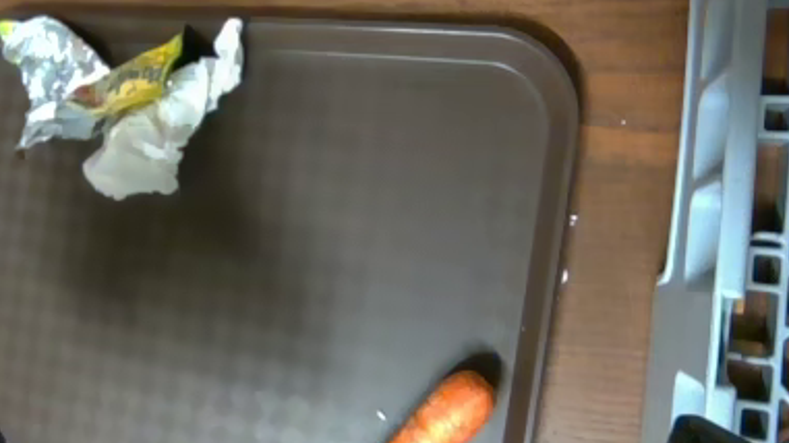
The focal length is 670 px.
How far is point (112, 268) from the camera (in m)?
0.42
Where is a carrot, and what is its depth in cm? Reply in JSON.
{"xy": [448, 419], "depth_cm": 31.8}
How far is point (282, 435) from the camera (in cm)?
37.5
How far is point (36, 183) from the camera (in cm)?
44.3
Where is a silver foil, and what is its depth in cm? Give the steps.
Pixel: (63, 67)
Opposite edges: (47, 16), (69, 136)
Span in pixels = √((69 − 47)² + (136 − 16)²) = 122 px
True span ≈ 7.8 cm
Depth = focal length × true span ÷ span in pixels = 670 × 7.8 ÷ 122 = 42.8 cm
